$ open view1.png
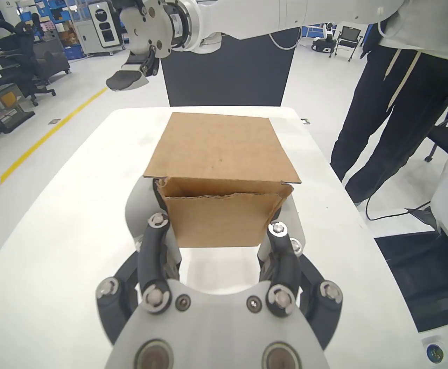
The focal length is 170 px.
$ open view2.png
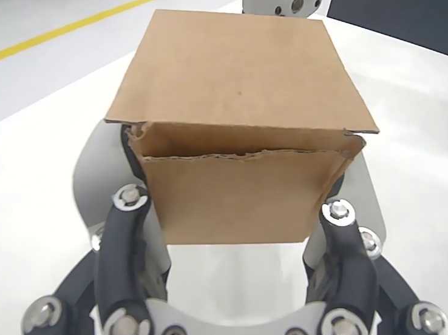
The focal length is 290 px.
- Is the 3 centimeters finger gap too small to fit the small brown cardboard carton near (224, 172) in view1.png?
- Yes.
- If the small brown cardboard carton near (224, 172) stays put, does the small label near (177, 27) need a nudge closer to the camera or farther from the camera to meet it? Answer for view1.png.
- Closer.
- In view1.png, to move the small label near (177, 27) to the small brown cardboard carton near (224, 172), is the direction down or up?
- Down.
